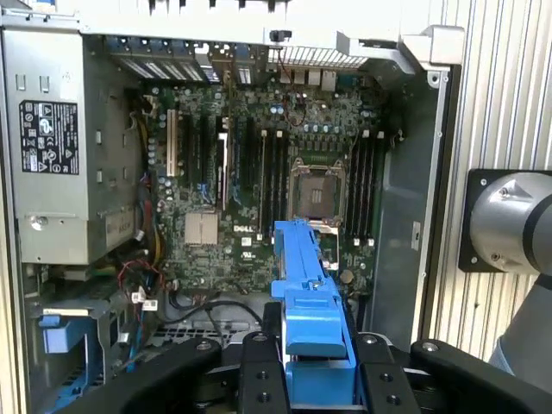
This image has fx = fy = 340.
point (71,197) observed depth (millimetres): 317
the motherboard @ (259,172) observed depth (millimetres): 466
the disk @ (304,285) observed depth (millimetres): 154
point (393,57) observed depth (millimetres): 321
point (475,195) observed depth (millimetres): 509
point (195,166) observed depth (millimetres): 461
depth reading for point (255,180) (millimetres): 468
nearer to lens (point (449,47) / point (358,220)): point (449,47)
